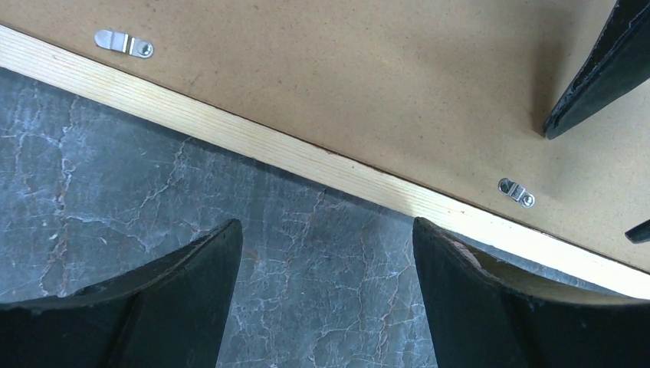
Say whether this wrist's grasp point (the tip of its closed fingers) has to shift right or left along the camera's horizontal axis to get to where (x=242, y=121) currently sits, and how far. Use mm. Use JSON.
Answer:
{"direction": "left", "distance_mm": 35}

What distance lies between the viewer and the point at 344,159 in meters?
0.15

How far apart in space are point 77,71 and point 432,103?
0.500ft

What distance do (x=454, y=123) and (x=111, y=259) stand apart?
0.588 ft

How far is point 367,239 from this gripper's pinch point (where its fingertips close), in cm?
3.5

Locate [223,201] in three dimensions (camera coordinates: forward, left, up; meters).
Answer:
(0.162, 0.052, -0.008)

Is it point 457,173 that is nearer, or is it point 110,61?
point 110,61

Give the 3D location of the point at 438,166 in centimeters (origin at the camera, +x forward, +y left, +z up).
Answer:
(16.5, -5.4, 0.9)

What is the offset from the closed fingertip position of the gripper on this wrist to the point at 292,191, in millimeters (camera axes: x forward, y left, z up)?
(17, 17, 15)

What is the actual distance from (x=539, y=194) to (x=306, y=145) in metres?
0.13

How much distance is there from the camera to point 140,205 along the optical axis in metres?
0.16

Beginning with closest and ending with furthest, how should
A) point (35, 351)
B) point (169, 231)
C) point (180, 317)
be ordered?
point (35, 351) → point (180, 317) → point (169, 231)

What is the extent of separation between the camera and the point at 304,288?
0.567ft

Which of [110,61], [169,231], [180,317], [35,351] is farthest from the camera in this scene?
[169,231]

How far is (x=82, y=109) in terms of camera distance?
149mm

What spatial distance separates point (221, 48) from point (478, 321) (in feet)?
0.46

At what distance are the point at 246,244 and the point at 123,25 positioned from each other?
0.362ft

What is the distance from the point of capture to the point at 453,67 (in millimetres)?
160

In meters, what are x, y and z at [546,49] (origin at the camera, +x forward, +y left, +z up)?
(0.165, -0.109, 0.068)

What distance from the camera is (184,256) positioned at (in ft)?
0.32

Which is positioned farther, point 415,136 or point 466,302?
point 415,136

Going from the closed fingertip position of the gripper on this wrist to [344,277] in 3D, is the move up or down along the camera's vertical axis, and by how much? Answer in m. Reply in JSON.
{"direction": "down", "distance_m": 0.030}

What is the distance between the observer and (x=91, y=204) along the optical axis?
15.4cm

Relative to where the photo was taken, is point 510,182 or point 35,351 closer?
point 35,351

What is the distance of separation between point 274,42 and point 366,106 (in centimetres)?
5.0

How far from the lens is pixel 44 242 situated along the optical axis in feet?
0.50

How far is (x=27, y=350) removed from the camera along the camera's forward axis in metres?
0.05
